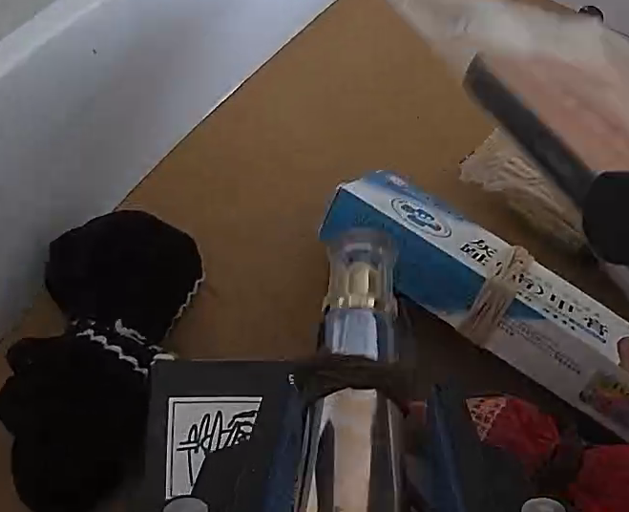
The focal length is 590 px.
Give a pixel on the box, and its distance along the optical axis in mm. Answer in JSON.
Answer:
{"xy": [8, 124], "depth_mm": 145}

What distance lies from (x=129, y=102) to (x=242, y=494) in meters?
0.154

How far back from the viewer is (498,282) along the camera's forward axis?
177 mm

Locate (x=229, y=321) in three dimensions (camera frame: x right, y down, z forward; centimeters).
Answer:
(-2.9, 2.2, 19.7)

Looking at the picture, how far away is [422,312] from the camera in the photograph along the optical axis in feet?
0.670

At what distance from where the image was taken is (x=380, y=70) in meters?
0.278

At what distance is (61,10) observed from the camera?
14.9 centimetres

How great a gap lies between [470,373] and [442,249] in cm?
4.5

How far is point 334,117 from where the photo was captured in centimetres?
25.6

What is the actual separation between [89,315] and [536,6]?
32.4 centimetres

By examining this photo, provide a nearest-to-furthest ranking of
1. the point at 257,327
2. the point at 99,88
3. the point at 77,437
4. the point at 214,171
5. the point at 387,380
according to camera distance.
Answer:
the point at 387,380, the point at 77,437, the point at 99,88, the point at 257,327, the point at 214,171

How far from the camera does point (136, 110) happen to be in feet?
0.656

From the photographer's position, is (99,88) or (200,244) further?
(200,244)

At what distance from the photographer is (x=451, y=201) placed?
0.764 feet

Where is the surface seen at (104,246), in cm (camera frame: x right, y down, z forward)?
(-7.0, -0.3, 18.8)

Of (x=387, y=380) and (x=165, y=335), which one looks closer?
(x=387, y=380)

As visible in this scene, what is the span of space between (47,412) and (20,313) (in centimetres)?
4.8

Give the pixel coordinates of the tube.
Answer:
(356, 506)

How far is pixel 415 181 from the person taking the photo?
237 millimetres
